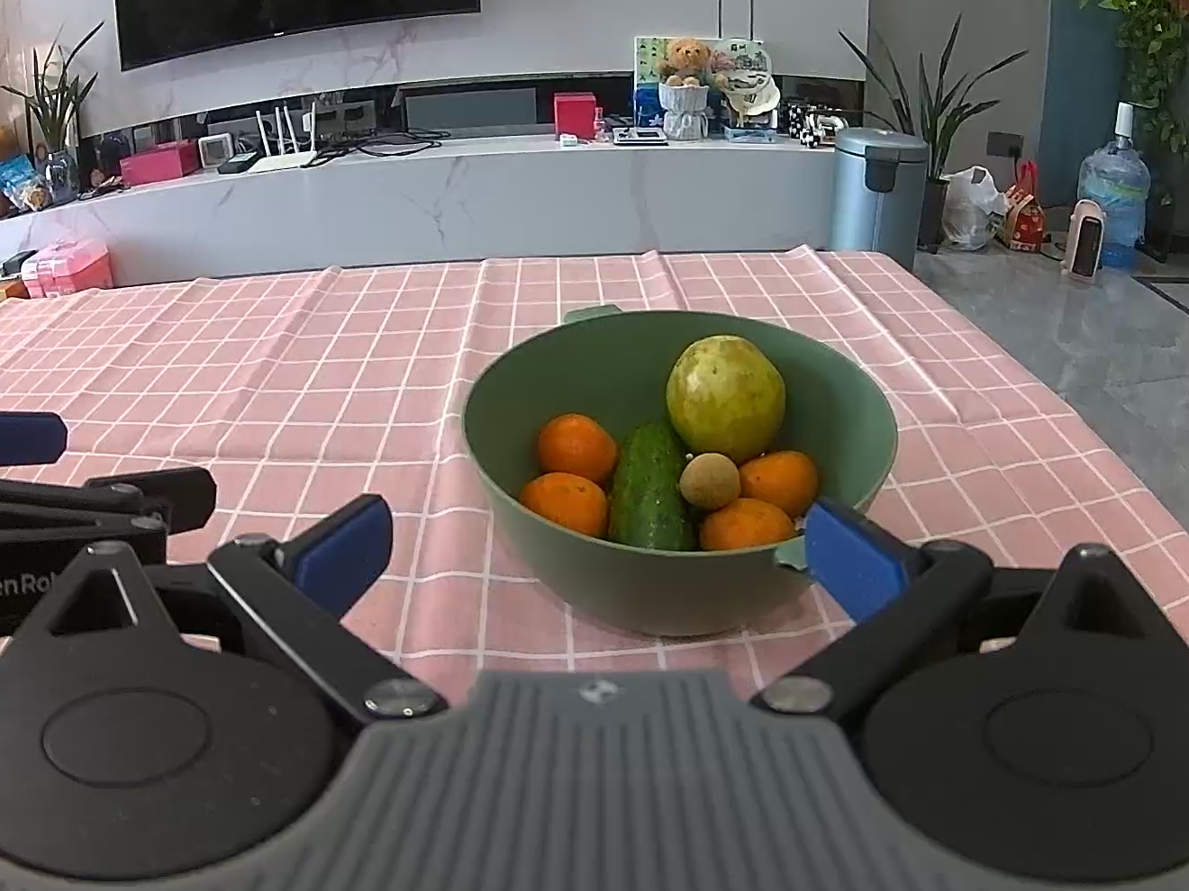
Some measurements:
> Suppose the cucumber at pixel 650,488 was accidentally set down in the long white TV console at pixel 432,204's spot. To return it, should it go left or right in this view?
right
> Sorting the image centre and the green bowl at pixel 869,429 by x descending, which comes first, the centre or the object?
the object
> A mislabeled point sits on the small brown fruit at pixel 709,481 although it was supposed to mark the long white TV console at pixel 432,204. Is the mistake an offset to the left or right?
right
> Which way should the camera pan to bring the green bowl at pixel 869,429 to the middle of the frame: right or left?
right
